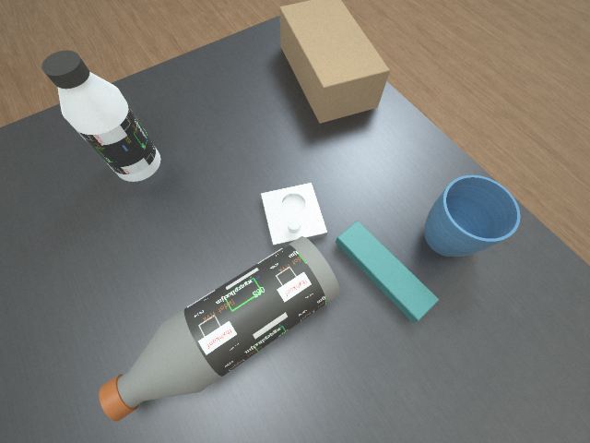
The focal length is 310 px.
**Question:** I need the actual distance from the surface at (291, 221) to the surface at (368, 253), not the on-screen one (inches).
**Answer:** 3.3

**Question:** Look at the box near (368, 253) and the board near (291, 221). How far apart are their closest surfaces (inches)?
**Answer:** 0.5

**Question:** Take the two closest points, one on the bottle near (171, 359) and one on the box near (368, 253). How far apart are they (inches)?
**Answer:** 1.5

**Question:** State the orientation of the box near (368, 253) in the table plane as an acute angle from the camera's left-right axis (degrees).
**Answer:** 50

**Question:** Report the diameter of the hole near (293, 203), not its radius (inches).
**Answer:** 1.1

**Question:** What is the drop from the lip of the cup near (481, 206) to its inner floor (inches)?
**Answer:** 2.6

